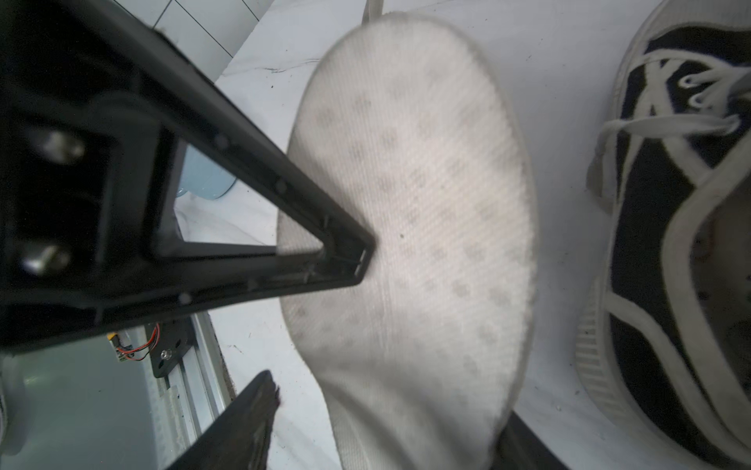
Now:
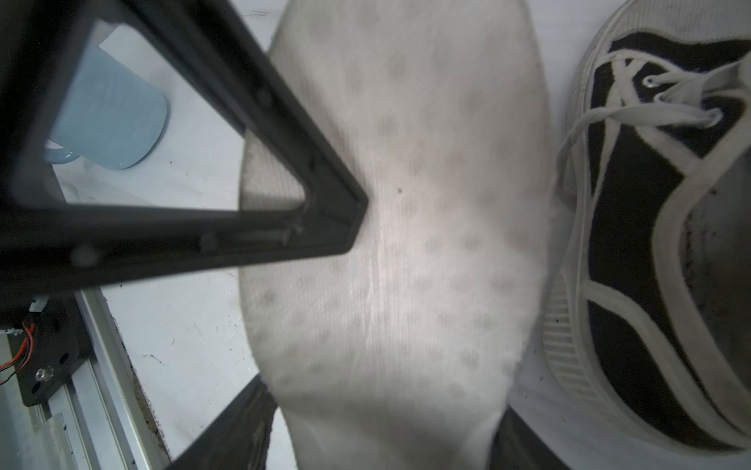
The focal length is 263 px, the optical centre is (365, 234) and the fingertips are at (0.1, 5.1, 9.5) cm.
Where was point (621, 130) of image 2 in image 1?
[643, 139]
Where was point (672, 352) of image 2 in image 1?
[682, 366]
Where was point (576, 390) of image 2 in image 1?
[605, 403]
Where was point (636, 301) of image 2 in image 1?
[650, 314]
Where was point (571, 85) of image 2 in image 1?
[610, 89]
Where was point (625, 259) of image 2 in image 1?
[640, 271]
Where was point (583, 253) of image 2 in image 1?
[608, 264]
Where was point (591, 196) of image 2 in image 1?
[616, 206]
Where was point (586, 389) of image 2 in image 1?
[613, 403]
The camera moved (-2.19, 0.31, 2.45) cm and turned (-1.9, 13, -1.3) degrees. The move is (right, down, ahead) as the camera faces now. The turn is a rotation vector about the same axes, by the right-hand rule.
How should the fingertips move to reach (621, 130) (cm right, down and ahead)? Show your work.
Same point in image 1: (643, 139)
Lens distortion: small
Corrected for the turn = (643, 139) rotated by (1.9, -13, 1.3) degrees = (543, 152)
Disparity in x = 543 - 621 = -78 px
Pixels from centre = 543 - 365 = 178 px
Depth = (focal length * move right - pixels from centre * move ahead) / disparity = (263 * (-2.19) - 178 * 2.45) / (-78) = (-575.97 - 436.1) / (-78) = -1012.07 / (-78) = 13.0 cm
Right of the camera ~ 12.7 cm
Down from the camera ~ -4.8 cm
From the fingertips = (right, down, depth) - fingertips = (12.7, -4.8, 13.0) - (0.1, 5.1, 9.5) = (12.6, -9.9, 3.5) cm
Is that point where the fingertips would close? no
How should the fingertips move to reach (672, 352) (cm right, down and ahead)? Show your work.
Same point in image 1: (682, 366)
Lens distortion: small
Corrected for the turn = (682, 366) rotated by (1.9, -13, 1.3) degrees = (560, 336)
Disparity in x = 560 - 672 = -112 px
Pixels from centre = 560 - 365 = 195 px
Depth = (focal length * move right - pixels from centre * move ahead) / disparity = (263 * (-2.19) - 195 * 2.45) / (-112) = (-575.97 - 477.75) / (-112) = -1053.72 / (-112) = 9.4 cm
Right of the camera ~ 11.0 cm
Down from the camera ~ 3.9 cm
From the fingertips = (right, down, depth) - fingertips = (11.0, 3.9, 9.4) - (0.1, 5.1, 9.5) = (10.9, -1.2, -0.1) cm
Is that point where the fingertips would close? no
